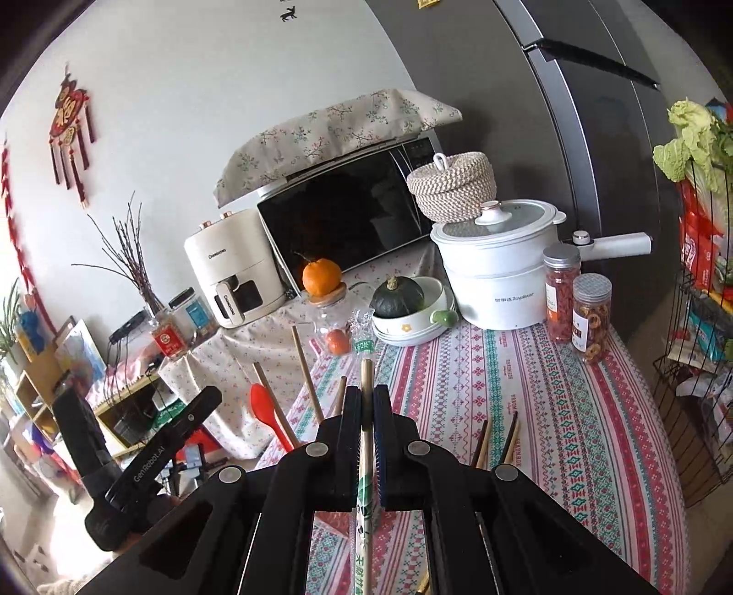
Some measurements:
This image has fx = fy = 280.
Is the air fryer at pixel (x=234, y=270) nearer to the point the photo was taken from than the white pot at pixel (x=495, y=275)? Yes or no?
no
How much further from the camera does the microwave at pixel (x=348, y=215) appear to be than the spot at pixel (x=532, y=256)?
10.7 in
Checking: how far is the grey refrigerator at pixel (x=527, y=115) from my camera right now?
16.8 in
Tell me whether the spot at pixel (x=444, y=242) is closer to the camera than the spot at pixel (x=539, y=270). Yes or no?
no
